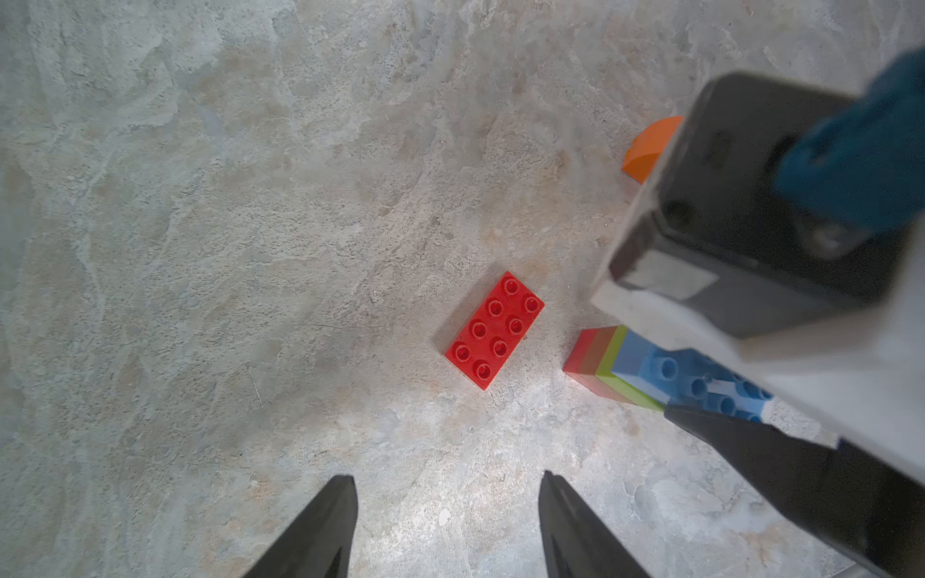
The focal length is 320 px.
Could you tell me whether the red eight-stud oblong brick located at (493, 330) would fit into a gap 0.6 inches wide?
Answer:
No
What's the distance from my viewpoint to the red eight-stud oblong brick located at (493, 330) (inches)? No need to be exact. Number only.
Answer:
8
